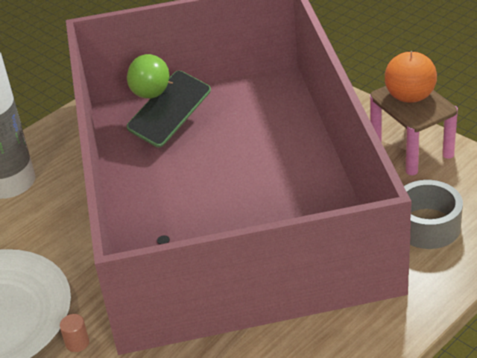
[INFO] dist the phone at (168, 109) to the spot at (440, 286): 0.55 m
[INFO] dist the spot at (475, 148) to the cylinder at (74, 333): 0.70 m
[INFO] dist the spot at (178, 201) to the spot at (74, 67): 0.26 m
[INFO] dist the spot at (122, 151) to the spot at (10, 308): 0.37 m
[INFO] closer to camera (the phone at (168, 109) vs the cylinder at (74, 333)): the cylinder
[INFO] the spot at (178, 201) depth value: 1.53 m
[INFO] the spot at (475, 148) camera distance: 1.57 m
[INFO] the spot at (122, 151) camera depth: 1.64 m
